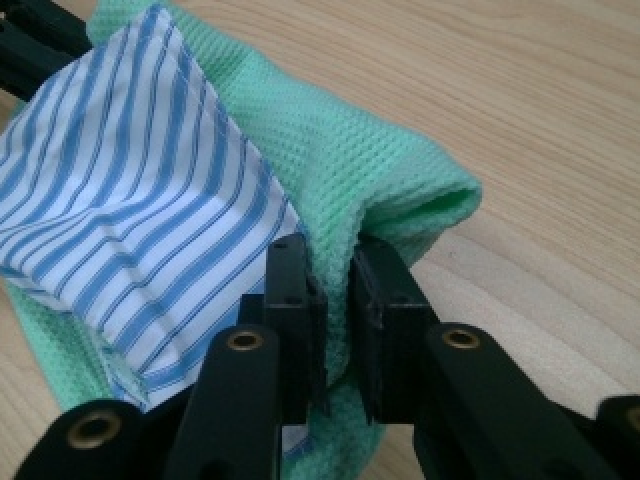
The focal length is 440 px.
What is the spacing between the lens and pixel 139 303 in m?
0.092

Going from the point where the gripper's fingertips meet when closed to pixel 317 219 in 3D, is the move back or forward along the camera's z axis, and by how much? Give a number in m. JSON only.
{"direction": "back", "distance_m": 0.021}

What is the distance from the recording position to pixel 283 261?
85mm

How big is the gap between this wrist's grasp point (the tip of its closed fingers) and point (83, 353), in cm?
7.4

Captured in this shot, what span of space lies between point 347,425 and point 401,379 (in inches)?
0.94

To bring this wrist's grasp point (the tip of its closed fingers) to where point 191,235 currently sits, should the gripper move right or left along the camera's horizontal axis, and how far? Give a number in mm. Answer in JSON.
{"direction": "left", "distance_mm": 31}

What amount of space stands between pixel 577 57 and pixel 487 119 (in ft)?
0.167

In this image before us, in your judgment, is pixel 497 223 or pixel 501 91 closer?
pixel 497 223

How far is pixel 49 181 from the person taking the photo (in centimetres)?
10.1

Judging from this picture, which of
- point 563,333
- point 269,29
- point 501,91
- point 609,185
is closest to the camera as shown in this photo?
point 563,333

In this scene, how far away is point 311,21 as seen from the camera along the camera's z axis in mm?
202

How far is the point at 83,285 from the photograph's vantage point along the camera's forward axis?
0.093m

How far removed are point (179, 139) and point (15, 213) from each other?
45mm

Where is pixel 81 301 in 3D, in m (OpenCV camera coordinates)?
(-0.053, 0.014, 0.093)

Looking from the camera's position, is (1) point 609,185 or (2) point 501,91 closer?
(1) point 609,185

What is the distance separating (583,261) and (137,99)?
0.470 feet

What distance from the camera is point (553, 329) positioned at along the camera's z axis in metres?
0.139

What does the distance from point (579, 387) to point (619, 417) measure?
0.088 m

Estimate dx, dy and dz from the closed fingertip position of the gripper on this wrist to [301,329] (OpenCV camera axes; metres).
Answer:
(-0.004, 0.008, -0.041)

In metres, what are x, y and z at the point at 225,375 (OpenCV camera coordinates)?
(-0.013, 0.019, 0.059)

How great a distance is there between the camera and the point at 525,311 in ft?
0.464

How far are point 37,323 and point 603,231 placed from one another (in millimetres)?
185

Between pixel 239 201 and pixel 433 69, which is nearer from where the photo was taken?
pixel 239 201

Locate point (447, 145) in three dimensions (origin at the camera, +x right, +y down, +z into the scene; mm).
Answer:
(48, -36, 169)

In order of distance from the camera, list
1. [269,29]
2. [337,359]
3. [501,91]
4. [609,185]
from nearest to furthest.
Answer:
[337,359] → [609,185] → [501,91] → [269,29]

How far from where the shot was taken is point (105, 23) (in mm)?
138

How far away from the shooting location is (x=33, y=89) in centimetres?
13.8
